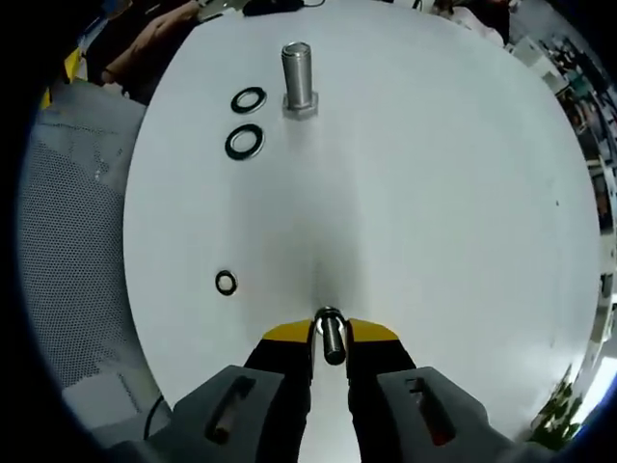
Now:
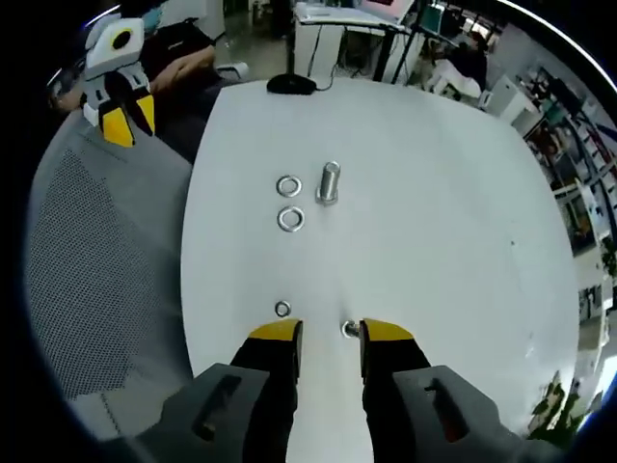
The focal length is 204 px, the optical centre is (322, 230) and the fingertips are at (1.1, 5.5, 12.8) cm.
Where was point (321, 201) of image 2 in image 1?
[291, 111]
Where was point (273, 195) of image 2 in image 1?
[226, 113]
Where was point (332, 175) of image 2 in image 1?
[298, 58]
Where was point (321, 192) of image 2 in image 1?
[289, 96]
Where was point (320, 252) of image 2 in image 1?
[286, 187]
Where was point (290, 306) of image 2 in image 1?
[236, 278]
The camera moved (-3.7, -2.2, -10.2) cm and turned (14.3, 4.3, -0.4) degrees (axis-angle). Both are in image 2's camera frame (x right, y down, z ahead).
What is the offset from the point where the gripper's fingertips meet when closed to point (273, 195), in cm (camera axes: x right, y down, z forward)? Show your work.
Match in image 1: (226, 113)
Lens distortion: too large to triangulate
Estimated depth ~ 27.8 cm
Right of the camera ~ -6.9 cm
Down from the camera ~ -5.0 cm
Offset = (right, down, depth) - fingertips = (-6.9, -5.0, 27.8) - (1.1, 5.5, 12.8) = (-8.0, -10.5, 15.0) cm
Would closing now pinch that exact spot? no
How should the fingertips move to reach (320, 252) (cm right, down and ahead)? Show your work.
Match in image 1: (286, 187)
Lens distortion: small
Without the rotation = (286, 187) rotated by (-14.3, -4.3, 0.4) degrees = (271, 238)
Parallax in x = 271 - 320 = -49 px
Pixels from centre = 271 - 322 = -51 px
Depth = (focal length * move right - pixels from centre * move ahead) / parallax = (204 * (-3.7) - (-51) * (-10.2)) / (-49) = (-754.8 - 520.2) / (-49) = -1275 / (-49) = 26.0 cm
Right of the camera = (x - centre x) * depth / focal length = (320 - 322) * 26.0 / 204 = -0.3 cm
Down from the camera = (y - centre y) * depth / focal length = (252 - 230) * 26.0 / 204 = 2.8 cm
Offset = (right, down, depth) - fingertips = (-0.3, 2.8, 26.0) - (1.1, 5.5, 12.8) = (-1.4, -2.7, 13.2) cm
Would closing now pinch that exact spot? no
